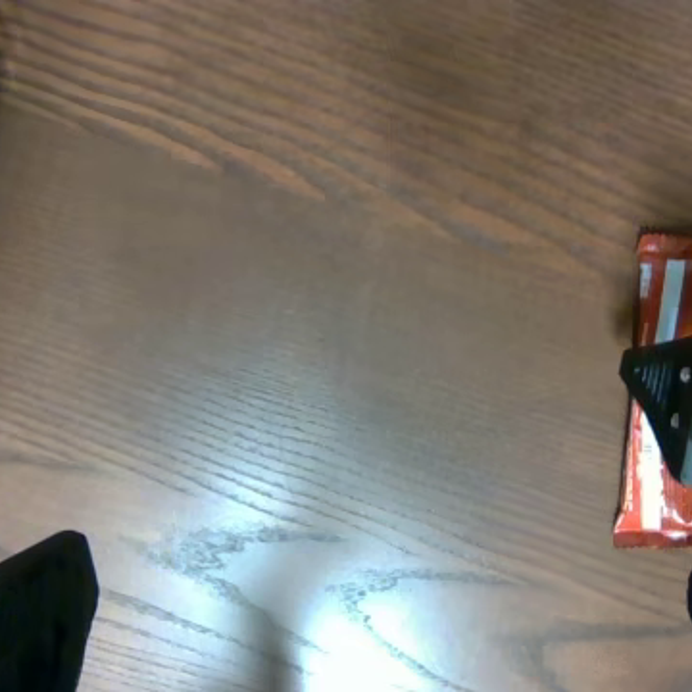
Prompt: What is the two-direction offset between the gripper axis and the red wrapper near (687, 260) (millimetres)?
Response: The sideways and vertical offset from the gripper's axis to the red wrapper near (687, 260) is 168 millimetres right and 38 millimetres down.

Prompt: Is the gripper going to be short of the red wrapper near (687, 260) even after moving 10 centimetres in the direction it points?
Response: yes

